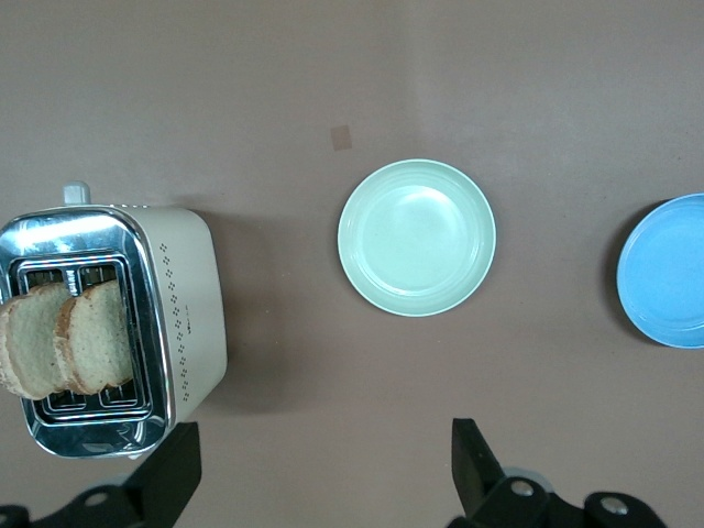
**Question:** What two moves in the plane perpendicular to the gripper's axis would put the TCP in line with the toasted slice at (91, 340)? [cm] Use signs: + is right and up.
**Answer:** (-23.0, -2.3)

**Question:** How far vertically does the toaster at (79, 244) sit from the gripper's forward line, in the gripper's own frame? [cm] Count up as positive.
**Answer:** 6.4

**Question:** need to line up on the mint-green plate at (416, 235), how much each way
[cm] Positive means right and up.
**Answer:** (8.9, 7.0)

